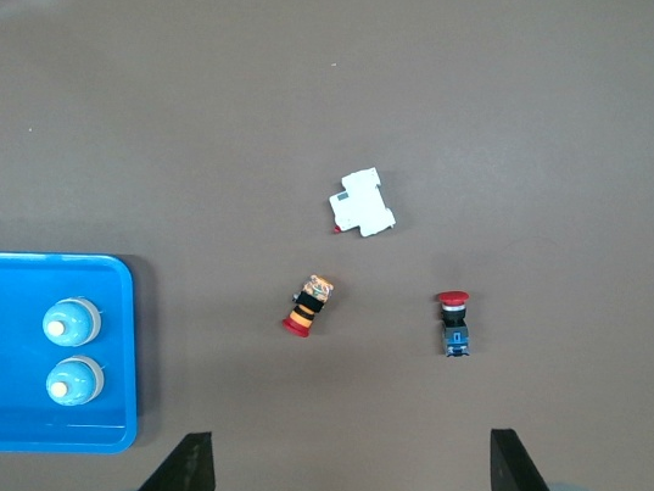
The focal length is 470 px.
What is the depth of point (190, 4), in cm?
58.9
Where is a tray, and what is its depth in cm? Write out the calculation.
Position in the image: (29, 283)
Endpoints: (63, 255), (63, 451)
Span in pixels = 451 - 255 = 196 px
Real span ≈ 26.0 cm
Depth = focal length * real span / span in pixels = 470 * 26.0 / 196 = 62.3 cm
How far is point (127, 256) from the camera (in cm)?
62.1
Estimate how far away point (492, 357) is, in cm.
62.4
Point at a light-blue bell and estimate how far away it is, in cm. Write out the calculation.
Position in the image: (72, 321)
Endpoints: (71, 299), (71, 346)
Span in pixels = 346 - 299 = 47 px
Real span ≈ 6.0 cm
Depth = focal length * real span / span in pixels = 470 * 6.0 / 47 = 60.0 cm
